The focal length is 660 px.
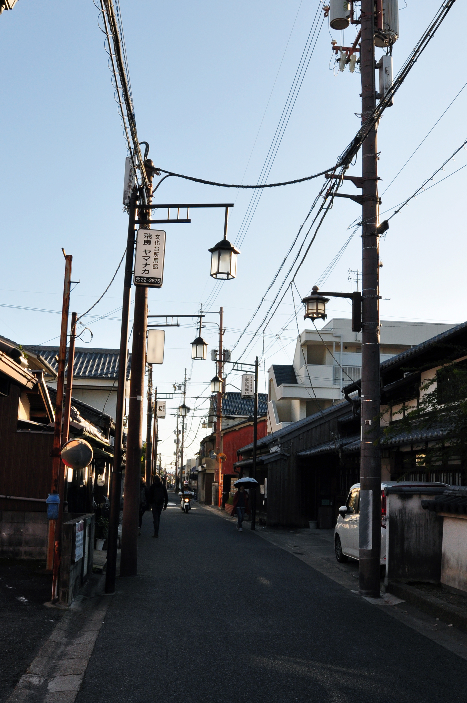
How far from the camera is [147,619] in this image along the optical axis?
9.32 meters

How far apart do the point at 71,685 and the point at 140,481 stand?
36.0 ft

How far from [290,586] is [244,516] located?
61.9 feet

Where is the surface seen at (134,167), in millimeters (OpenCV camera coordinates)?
(-1930, -3582, 12988)

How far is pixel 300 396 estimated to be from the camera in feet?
137

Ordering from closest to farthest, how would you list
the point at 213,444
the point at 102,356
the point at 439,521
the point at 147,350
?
the point at 439,521
the point at 147,350
the point at 102,356
the point at 213,444

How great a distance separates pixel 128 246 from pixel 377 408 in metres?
5.73

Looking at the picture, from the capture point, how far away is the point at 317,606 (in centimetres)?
1055

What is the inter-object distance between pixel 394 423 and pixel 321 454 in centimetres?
1471

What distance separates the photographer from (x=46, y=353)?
39.7 metres

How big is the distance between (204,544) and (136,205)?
11351 mm

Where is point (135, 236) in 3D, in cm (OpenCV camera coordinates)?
(-197, -231, 1329)

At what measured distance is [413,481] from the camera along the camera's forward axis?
1718 centimetres

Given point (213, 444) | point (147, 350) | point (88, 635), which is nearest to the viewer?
point (88, 635)

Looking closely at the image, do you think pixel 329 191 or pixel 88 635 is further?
pixel 329 191

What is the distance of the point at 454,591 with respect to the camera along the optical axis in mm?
10859

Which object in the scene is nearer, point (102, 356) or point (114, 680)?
point (114, 680)

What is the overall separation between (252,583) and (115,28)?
9.74 meters

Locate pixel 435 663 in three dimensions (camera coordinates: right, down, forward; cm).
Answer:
(224, 347, 734)

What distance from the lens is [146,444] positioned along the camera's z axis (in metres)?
45.4

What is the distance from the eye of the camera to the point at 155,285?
509 inches

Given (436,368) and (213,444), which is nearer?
(436,368)

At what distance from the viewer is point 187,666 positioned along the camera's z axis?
22.7 ft
